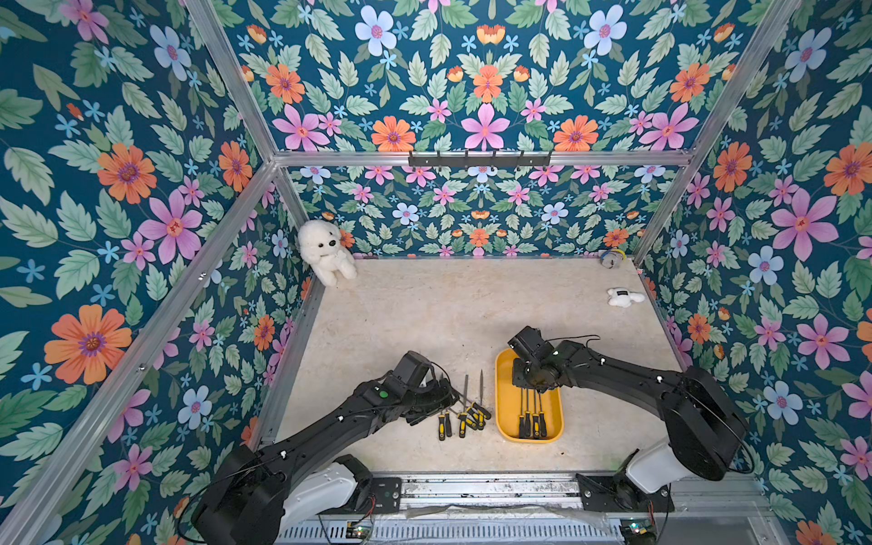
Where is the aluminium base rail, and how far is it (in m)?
(554, 509), 0.735 m
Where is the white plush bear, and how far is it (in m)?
(328, 259), 1.088 m
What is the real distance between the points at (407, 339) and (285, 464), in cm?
58.5
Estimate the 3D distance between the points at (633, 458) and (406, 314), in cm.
71.4
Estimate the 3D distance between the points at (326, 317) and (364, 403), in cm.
57.0
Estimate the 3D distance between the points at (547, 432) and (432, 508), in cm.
32.5
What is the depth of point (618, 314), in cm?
108.4
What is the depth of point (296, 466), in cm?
44.9
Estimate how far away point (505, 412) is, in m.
0.87
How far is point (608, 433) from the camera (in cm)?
84.6
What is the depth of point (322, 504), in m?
0.57
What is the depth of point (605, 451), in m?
0.82
